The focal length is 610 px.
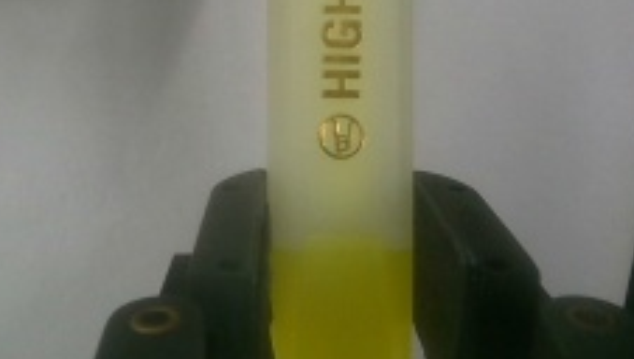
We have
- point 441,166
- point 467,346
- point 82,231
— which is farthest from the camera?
point 441,166

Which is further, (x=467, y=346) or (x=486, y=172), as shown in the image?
(x=486, y=172)

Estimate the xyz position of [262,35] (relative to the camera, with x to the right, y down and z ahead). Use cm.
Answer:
(-1.5, -3.8, 16.1)

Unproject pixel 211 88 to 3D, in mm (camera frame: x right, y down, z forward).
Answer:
(-27, -23, 154)

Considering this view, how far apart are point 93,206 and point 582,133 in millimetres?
131

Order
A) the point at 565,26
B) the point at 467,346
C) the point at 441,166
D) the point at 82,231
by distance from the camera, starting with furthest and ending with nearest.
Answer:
the point at 565,26, the point at 441,166, the point at 82,231, the point at 467,346

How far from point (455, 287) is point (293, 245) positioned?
24 mm

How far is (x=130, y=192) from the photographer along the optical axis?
0.468ft

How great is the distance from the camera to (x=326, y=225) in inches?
3.44

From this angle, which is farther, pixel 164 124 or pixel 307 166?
pixel 164 124

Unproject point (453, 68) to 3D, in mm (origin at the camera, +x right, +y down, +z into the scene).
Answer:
(37, -30, 170)

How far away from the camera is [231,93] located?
0.508ft

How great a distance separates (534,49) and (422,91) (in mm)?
38

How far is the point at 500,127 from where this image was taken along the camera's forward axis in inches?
6.61

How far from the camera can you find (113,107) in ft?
0.484

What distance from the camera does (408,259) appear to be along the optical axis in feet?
0.298

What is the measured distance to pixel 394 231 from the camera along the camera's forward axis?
89 mm

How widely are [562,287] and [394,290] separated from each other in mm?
85

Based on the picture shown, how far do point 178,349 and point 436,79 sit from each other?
0.123 metres

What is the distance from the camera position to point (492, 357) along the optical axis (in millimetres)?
77

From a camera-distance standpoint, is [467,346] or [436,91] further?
[436,91]

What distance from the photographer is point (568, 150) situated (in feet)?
0.558
